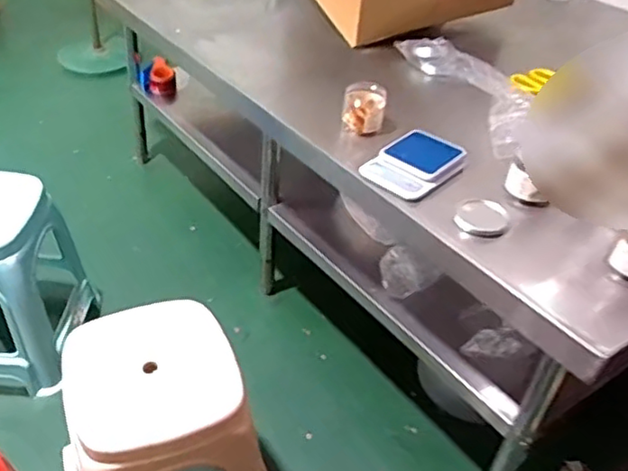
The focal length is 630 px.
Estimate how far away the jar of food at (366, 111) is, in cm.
130.4
